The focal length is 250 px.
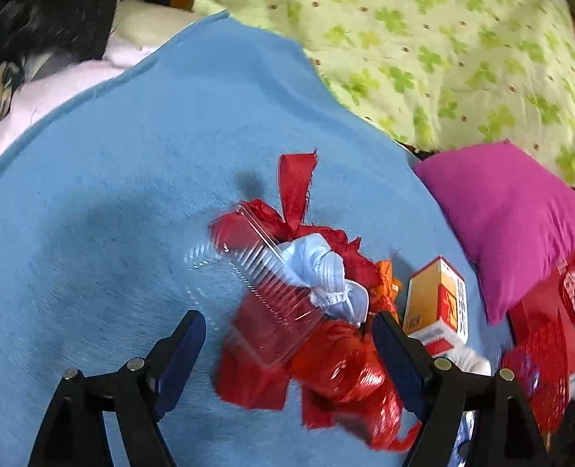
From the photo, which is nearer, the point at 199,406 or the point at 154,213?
the point at 199,406

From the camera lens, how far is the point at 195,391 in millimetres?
103

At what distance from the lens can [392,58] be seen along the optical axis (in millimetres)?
616

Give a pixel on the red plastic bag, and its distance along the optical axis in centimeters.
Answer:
[344, 371], 11.1 centimeters

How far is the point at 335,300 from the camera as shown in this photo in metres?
0.139

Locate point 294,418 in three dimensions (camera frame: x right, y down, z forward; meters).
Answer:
(0.004, 0.106, 0.115)

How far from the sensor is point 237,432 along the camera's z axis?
9.8 cm

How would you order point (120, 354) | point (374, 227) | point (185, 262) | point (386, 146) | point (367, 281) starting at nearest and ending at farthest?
point (120, 354)
point (185, 262)
point (367, 281)
point (374, 227)
point (386, 146)

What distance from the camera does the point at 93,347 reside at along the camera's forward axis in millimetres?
89

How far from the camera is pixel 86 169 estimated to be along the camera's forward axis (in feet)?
0.468

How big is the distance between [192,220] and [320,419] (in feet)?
0.508

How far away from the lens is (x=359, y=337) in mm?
128

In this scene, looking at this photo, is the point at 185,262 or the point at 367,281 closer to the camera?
the point at 185,262

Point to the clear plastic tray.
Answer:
(263, 294)

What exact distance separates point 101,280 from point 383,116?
0.773 meters

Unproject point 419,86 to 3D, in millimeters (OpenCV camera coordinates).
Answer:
(442, -506, 649)

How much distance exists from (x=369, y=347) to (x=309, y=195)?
6.22 inches

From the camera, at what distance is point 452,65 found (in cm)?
58.4

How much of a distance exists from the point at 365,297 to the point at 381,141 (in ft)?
1.429
